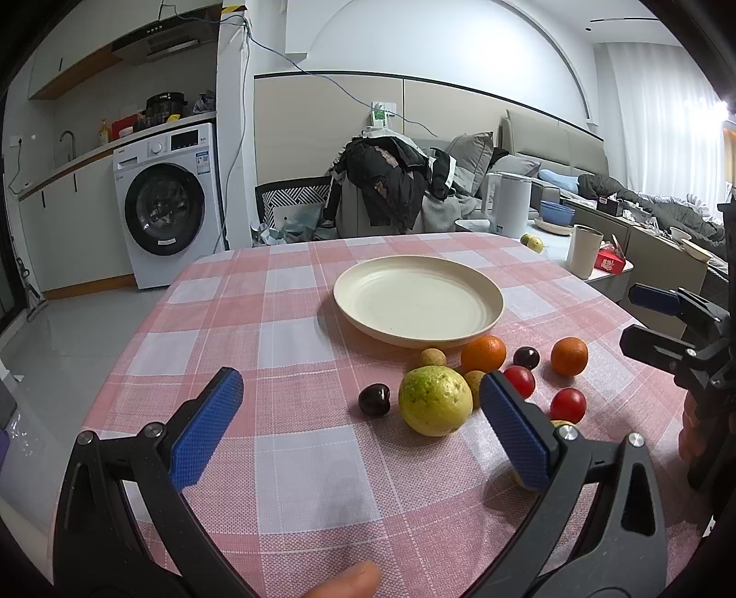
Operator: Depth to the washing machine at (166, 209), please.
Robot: about 1184 mm
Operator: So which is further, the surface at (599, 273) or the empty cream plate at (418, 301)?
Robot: the surface at (599, 273)
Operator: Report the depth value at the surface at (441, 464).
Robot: about 151 mm
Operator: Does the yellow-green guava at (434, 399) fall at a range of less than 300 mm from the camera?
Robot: yes
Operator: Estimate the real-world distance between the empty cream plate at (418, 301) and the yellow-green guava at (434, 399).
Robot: about 186 mm
